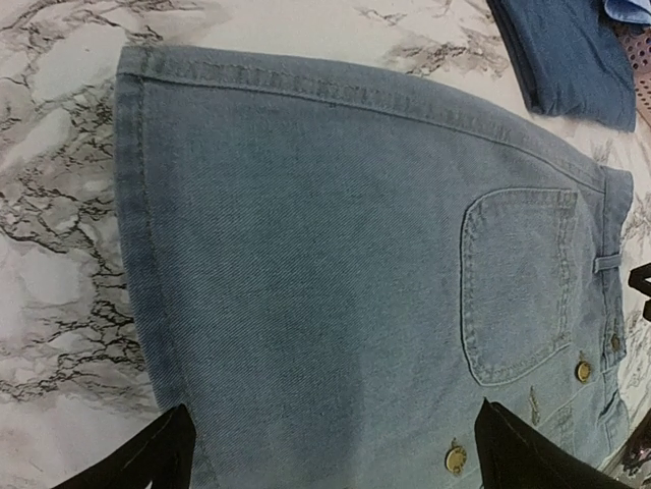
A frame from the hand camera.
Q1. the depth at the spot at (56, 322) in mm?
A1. 115

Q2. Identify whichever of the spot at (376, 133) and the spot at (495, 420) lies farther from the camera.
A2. spot at (376, 133)

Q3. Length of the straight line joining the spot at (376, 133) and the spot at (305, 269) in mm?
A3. 79

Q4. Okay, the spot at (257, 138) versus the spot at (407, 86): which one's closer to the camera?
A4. spot at (257, 138)

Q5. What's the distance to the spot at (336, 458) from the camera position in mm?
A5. 154

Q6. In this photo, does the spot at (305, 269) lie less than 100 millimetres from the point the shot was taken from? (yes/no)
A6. no

